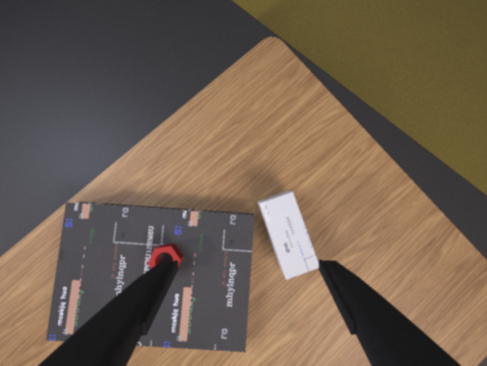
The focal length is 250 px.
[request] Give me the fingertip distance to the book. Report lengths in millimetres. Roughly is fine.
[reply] 174
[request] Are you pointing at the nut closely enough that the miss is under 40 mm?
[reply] no
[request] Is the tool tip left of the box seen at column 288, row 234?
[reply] yes
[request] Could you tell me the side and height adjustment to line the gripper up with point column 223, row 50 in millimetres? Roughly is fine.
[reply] left by 29, then up by 154
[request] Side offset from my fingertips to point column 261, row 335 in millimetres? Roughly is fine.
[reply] right by 13
